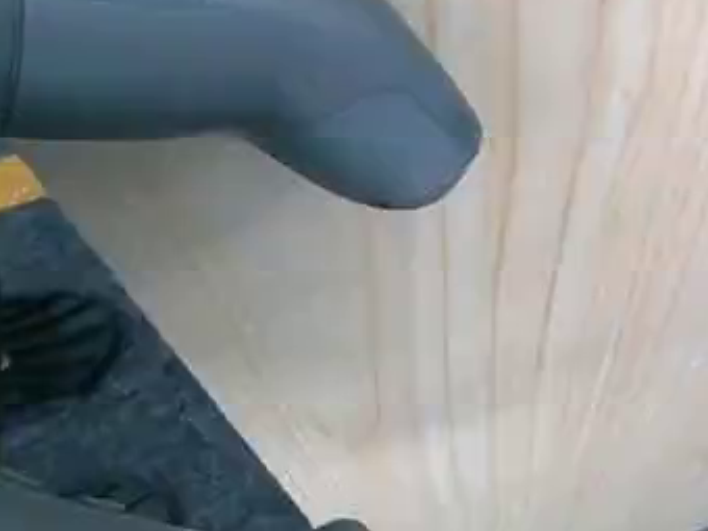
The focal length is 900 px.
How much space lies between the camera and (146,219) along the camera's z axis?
0.153 m

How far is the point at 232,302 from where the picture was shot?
18.2 centimetres

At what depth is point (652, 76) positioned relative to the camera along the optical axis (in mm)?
154

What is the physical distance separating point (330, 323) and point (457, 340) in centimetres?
3.9

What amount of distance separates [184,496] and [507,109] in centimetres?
57.3

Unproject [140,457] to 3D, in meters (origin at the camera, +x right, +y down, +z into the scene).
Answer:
(-0.157, 0.144, 0.687)

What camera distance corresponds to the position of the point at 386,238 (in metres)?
0.176

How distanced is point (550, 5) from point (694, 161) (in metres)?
0.065

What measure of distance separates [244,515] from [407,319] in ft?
1.606

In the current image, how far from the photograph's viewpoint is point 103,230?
0.153 m

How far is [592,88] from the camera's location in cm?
15.3

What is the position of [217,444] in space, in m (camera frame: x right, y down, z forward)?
(-0.100, 0.135, 0.683)

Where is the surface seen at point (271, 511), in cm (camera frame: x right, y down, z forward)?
(-5.9, 17.9, 65.6)

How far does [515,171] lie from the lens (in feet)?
0.550

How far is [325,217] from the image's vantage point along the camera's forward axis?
16.5 cm

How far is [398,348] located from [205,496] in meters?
0.487

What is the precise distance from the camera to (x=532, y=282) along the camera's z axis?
20.8 centimetres

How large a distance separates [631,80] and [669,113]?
0.054ft
